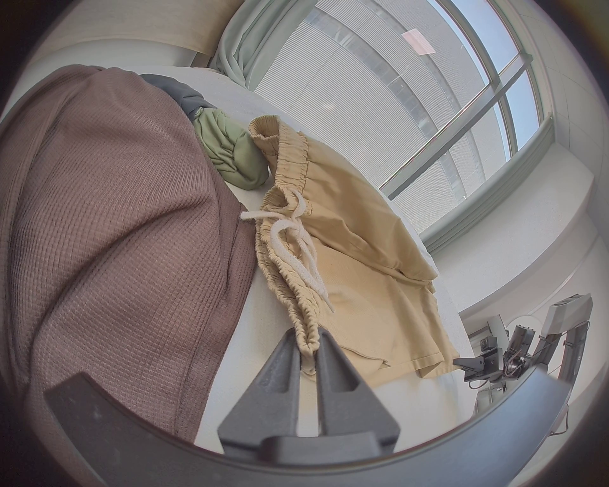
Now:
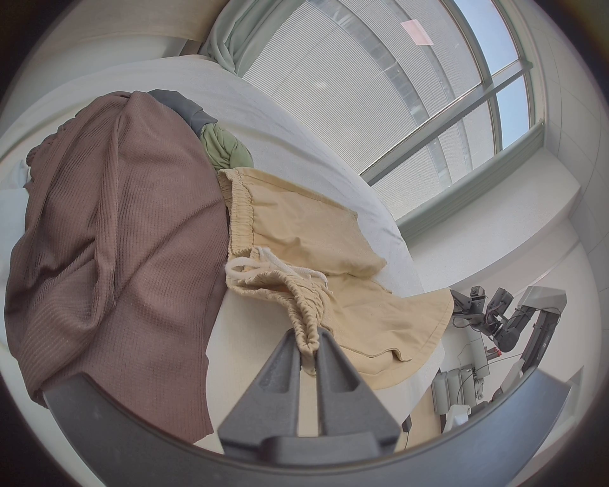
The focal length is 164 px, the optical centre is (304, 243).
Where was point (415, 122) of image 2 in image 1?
[424, 135]
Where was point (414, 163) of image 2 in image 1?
[428, 176]
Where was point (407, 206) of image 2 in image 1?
[425, 222]
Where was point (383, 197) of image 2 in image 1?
[401, 213]
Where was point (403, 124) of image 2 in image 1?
[414, 137]
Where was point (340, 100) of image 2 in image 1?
[350, 116]
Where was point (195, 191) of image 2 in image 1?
[161, 180]
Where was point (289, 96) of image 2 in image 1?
[298, 115]
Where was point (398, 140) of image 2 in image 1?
[410, 154]
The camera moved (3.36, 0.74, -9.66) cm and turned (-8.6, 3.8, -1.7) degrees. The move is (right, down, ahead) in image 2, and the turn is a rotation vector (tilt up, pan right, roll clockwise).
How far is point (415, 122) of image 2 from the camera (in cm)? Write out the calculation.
Same point in image 1: (424, 135)
Lens distortion: too large to triangulate
Depth ~ 102.0 cm
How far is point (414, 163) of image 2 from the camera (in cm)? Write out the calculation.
Same point in image 1: (428, 176)
Lens distortion: too large to triangulate
Depth ~ 122.8 cm
